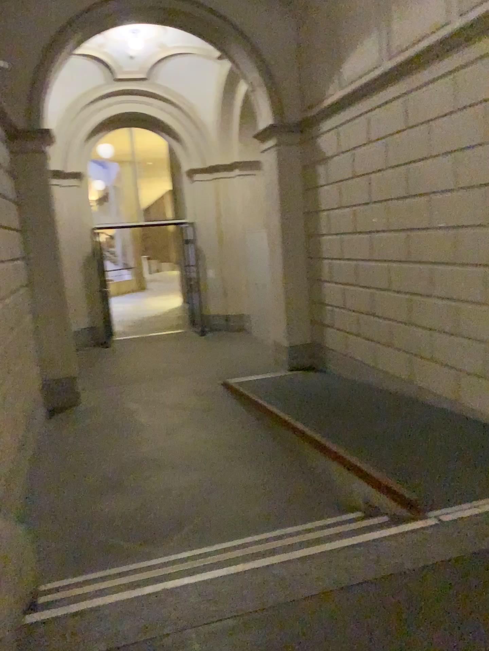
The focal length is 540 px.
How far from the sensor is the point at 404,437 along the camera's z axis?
3.84 metres

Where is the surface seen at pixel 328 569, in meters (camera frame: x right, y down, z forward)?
(0.36, 1.06, 2.27)

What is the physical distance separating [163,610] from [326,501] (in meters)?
1.73

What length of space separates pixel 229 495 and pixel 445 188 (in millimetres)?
2850

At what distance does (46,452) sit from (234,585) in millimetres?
3133

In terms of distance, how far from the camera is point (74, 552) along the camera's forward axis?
3260 millimetres

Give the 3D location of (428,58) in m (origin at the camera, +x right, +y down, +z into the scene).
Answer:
(1.44, -2.04, 4.23)

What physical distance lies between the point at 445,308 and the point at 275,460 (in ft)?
6.12

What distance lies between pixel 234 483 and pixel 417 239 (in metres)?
2.55

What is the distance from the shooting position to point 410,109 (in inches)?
178

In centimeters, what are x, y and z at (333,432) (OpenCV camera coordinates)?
(69, 87, 411)

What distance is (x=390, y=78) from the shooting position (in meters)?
4.75

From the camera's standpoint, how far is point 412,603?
205 cm

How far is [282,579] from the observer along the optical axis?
2221 mm

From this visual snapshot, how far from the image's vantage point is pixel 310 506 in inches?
140

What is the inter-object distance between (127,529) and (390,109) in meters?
4.03

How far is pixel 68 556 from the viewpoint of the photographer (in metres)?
3.21

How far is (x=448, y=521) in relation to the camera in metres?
2.56
